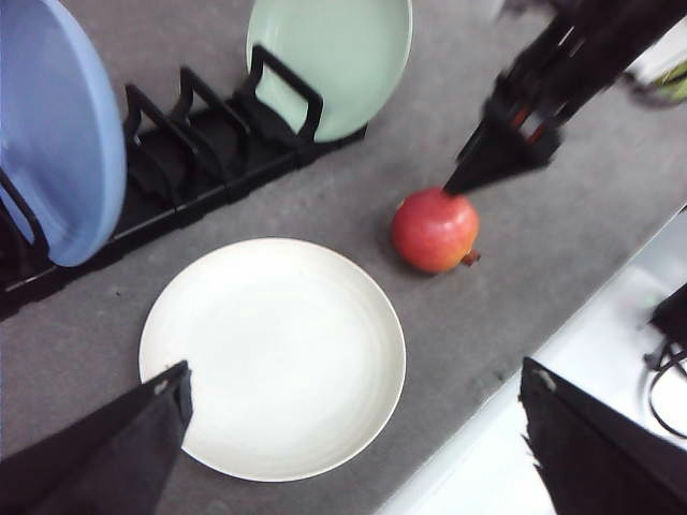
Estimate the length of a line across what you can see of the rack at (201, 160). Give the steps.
Actual span ~ 12.2 cm
Edges: (127, 114), (184, 226)
Span in pixels = sqrt((184 - 127)**2 + (226 - 114)**2) = 126 px
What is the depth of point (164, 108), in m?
0.55
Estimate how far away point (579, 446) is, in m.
0.10
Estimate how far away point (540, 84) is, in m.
0.36
